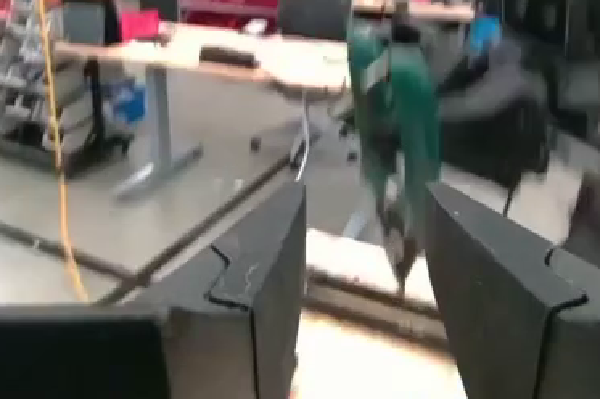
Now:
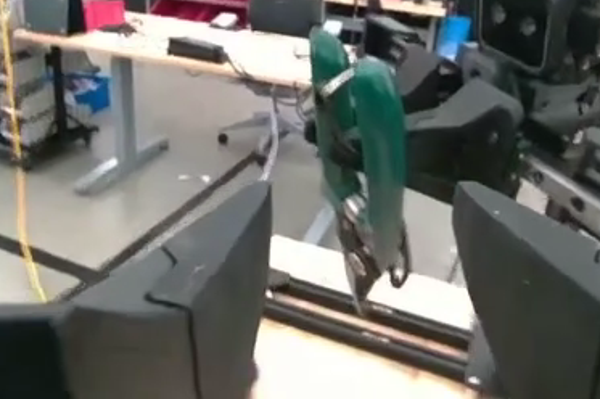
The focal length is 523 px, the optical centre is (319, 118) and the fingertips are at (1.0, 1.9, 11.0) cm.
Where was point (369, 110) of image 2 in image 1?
[404, 94]
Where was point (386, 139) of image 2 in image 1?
[421, 121]
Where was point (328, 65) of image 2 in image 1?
[364, 55]
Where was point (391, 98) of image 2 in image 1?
[424, 83]
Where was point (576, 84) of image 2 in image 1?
[598, 63]
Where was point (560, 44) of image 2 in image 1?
[581, 26]
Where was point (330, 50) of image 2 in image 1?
[365, 41]
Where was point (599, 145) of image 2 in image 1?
out of view
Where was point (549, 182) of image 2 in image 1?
[575, 160]
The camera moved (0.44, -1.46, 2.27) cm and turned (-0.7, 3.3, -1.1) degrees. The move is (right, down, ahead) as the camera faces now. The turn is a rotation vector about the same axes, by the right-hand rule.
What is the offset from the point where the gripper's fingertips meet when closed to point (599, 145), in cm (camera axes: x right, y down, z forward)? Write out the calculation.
In image 1: out of view, so can't triangulate
Depth ≈ 20.7 cm
Right of the camera = (x - centre x) * depth / focal length = (599 - 319) * 20.7 / 523 = 11.1 cm
Down from the camera = (y - centre y) * depth / focal length = (145 - 118) * 20.7 / 523 = 1.1 cm
Offset = (right, down, depth) - fingertips = (11.1, 1.1, 20.7) - (1.0, 1.9, 11.0) = (10.1, -0.8, 9.7) cm
Between the fingers? no
